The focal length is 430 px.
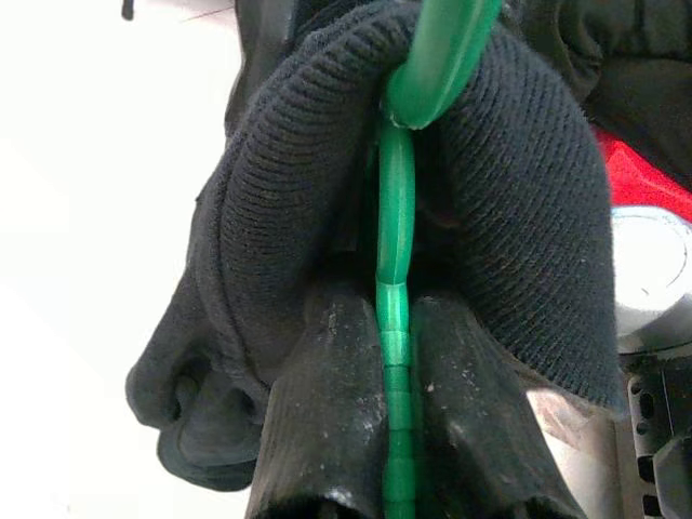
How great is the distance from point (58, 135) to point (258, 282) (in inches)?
36.96

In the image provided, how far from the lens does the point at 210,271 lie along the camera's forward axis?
9.1cm

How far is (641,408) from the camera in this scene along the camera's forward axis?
0.828 feet

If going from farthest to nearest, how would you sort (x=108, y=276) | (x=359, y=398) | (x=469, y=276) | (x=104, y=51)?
1. (x=104, y=51)
2. (x=108, y=276)
3. (x=469, y=276)
4. (x=359, y=398)

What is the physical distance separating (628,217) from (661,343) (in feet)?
0.240

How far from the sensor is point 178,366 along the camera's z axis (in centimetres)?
14.3

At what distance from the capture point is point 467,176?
69 millimetres

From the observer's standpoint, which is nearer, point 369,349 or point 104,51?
point 369,349

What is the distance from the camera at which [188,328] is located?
0.124m

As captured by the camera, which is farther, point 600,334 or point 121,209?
point 121,209

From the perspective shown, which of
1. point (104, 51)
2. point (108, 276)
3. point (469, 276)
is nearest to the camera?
point (469, 276)

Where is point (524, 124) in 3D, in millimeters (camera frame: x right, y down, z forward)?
(28, -21, 66)

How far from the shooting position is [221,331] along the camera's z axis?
0.350ft

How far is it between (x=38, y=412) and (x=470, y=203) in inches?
30.78

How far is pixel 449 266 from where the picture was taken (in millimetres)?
81

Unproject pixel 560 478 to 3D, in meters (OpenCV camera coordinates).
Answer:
(0.027, 0.027, 0.055)

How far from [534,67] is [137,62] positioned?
1.077 m

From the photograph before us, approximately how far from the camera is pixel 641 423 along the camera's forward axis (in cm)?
25.2

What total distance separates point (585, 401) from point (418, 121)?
0.194 ft

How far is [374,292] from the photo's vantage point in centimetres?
7.6

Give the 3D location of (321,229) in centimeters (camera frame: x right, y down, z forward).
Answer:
(-0.4, -0.6, 8.2)

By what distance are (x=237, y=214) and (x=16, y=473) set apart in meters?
0.756

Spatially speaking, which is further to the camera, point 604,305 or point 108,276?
point 108,276
